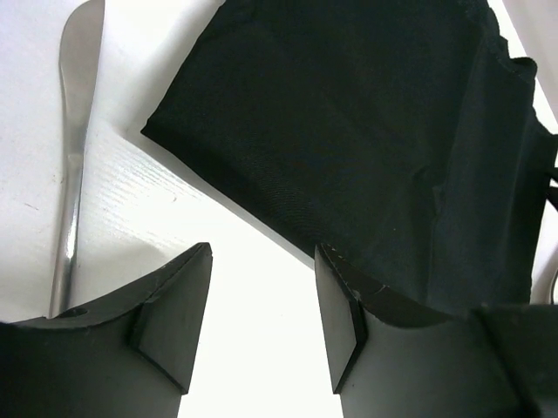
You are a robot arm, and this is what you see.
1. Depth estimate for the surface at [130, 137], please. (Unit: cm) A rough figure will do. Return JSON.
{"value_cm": 16}
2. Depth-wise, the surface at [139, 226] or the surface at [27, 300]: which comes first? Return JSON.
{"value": "surface at [27, 300]"}
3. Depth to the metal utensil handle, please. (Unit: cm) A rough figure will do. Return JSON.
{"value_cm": 15}
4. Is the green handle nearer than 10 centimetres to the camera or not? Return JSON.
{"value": null}
